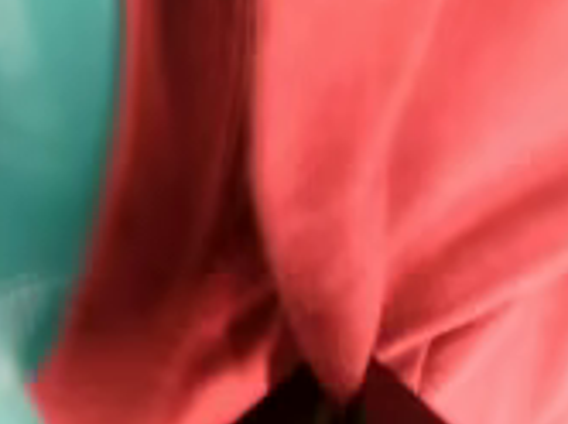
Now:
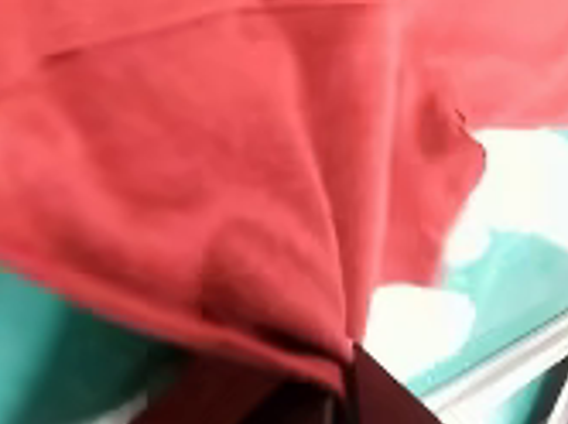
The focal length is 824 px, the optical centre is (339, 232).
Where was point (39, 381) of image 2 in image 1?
out of view
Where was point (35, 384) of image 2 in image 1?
out of view
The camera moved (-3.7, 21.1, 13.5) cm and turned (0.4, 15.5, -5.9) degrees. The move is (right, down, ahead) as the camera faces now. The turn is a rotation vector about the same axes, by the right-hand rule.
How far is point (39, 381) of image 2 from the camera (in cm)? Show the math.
Match in image 1: out of view, so can't triangulate
Depth by eye ≈ 22.8 cm
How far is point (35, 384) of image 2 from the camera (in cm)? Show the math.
Match in image 1: out of view, so can't triangulate
Depth by eye ≈ 22.8 cm
